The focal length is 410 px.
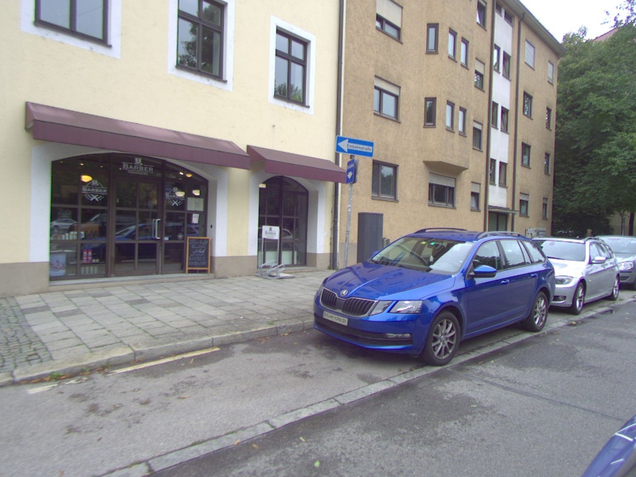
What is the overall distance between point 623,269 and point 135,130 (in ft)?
36.5

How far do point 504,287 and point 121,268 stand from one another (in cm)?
841

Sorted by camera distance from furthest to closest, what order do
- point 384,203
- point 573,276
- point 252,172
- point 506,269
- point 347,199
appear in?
point 384,203, point 347,199, point 252,172, point 573,276, point 506,269

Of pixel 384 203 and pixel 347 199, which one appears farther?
pixel 384 203

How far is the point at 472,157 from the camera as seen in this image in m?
18.9

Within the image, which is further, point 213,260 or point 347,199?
point 347,199

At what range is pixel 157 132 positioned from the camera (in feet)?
26.7

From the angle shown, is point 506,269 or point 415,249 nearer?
point 506,269

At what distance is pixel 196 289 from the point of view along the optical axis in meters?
8.01

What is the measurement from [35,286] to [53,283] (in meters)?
0.27

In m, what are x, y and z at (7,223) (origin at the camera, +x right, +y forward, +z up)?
(-5.35, 6.80, 0.25)

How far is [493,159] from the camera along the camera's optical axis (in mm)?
23001

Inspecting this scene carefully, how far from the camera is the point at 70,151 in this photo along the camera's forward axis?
7436mm

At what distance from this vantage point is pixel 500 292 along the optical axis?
5466 millimetres

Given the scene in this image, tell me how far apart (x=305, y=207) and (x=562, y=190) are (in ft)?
97.6

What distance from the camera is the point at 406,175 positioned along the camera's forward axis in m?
15.3

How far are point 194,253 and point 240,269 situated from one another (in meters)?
1.24

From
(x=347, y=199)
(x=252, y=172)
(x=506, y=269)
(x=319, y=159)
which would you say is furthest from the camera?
(x=347, y=199)

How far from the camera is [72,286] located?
24.7ft

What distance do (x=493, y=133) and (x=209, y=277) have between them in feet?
55.4

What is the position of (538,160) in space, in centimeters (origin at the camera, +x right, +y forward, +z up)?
(1312, 2496, 448)

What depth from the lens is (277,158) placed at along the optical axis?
9.88 metres

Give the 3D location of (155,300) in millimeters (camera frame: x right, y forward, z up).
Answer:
(-2783, 6896, -1011)
